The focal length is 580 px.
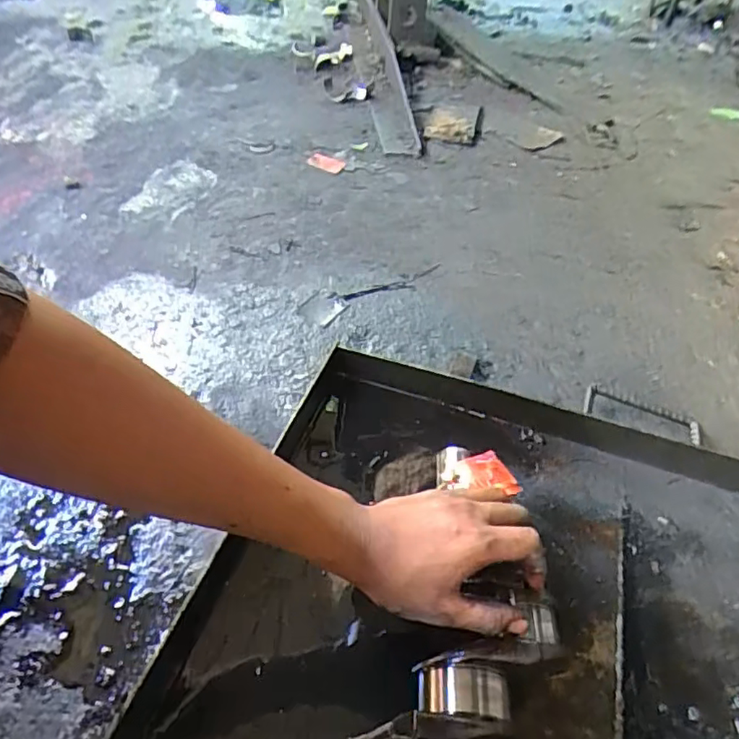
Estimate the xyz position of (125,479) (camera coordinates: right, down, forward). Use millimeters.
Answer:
(-125, 56, 296)

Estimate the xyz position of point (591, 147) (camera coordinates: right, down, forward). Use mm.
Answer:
(443, -443, 1148)

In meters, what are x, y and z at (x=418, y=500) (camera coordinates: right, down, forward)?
(0.035, 0.093, 0.408)

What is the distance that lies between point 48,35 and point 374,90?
36.04 inches

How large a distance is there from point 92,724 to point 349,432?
39.8 centimetres

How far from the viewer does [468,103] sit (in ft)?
3.945

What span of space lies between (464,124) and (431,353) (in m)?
0.643

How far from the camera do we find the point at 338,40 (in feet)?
4.501

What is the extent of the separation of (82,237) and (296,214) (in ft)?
1.099

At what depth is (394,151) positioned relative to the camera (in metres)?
1.113

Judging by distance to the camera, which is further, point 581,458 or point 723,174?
point 723,174

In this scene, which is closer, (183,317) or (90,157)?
(183,317)

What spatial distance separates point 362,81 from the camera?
137.7cm

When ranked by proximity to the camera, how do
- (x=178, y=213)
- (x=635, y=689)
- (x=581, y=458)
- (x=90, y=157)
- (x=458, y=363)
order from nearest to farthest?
1. (x=635, y=689)
2. (x=581, y=458)
3. (x=458, y=363)
4. (x=178, y=213)
5. (x=90, y=157)

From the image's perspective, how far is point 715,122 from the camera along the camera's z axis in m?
1.380

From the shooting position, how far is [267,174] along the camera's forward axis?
107.9cm

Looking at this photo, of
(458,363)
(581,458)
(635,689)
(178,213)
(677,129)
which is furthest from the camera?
(677,129)

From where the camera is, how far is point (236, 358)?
2.380 ft

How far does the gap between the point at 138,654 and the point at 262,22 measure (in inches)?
65.92

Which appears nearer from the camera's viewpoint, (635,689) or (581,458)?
(635,689)

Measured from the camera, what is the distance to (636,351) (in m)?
0.767

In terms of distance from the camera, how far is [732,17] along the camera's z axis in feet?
5.745

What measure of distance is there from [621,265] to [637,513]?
449 mm
